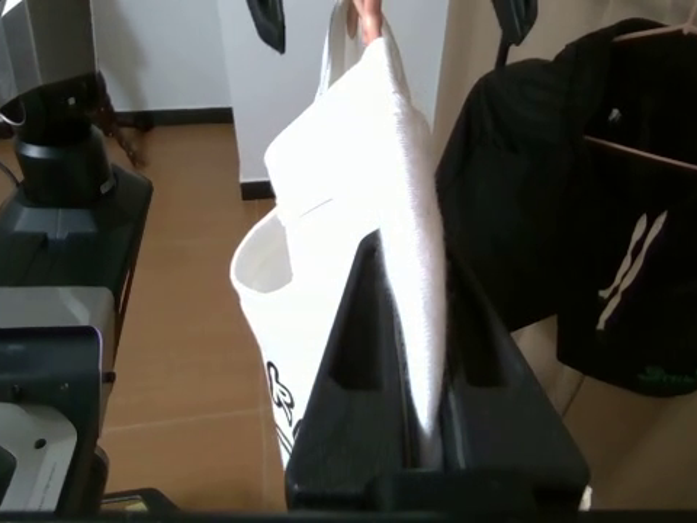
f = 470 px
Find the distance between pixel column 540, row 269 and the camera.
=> 59.4 cm
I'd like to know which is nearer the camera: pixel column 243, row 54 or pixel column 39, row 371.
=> pixel column 39, row 371
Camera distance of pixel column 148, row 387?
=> 132.2 cm
